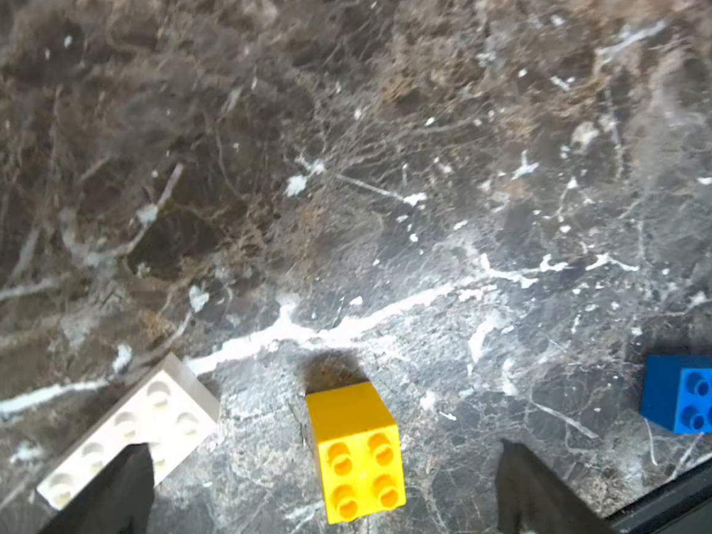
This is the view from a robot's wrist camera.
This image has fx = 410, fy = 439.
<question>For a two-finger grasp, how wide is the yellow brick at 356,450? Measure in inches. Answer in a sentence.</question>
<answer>A grasp on the yellow brick at 356,450 requires a jaw opening of about 1.3 in.</answer>
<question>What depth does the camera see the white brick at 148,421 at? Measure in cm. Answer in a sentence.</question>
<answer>The depth of the white brick at 148,421 is 16.1 cm.</answer>
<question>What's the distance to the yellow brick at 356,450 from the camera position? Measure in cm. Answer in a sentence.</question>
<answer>From where the picture was taken, the yellow brick at 356,450 is about 15.6 cm away.</answer>
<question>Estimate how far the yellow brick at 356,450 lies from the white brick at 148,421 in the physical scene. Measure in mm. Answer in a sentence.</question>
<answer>Between the white brick at 148,421 and the yellow brick at 356,450, the distance is 82 mm.</answer>
